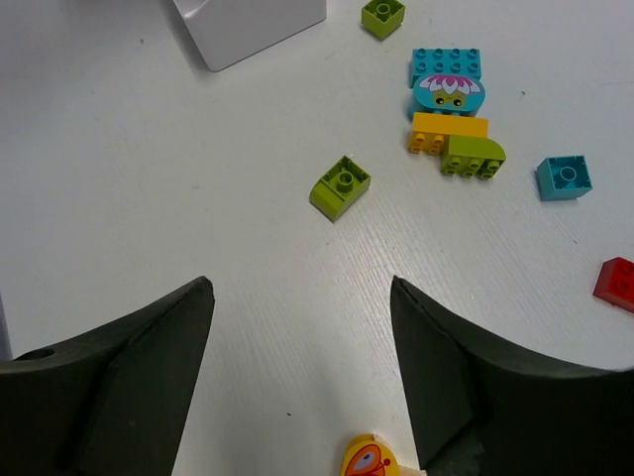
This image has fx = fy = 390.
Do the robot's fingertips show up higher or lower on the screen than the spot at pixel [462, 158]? In the picture, the robot's fingertips appear lower than the spot at pixel [462, 158].
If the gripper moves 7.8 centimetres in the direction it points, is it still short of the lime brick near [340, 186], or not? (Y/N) Y
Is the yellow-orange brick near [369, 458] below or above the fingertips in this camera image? The yellow-orange brick near [369, 458] appears below the fingertips in the camera image.
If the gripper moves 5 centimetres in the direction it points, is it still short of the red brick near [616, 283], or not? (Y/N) Y
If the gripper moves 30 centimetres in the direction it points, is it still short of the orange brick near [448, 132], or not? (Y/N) N
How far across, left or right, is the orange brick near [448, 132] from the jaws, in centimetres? It comes to 11.8 centimetres to the right.
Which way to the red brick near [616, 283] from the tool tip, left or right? I'm going with right.
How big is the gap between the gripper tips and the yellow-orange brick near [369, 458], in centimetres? 18.0 centimetres.
